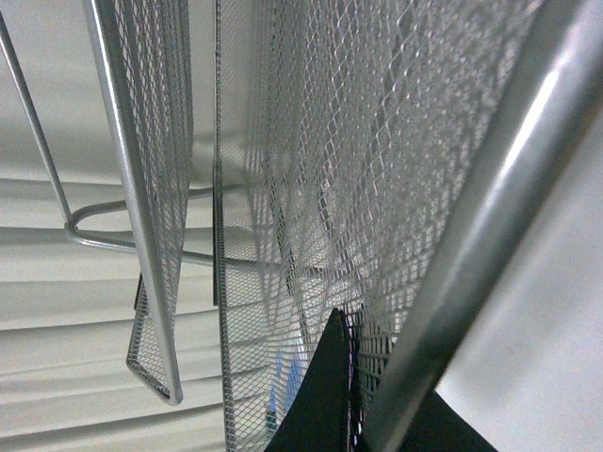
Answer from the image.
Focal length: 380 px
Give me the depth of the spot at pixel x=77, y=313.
56.1 centimetres
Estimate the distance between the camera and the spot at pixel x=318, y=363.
7.5 centimetres
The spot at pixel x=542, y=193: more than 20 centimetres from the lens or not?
no
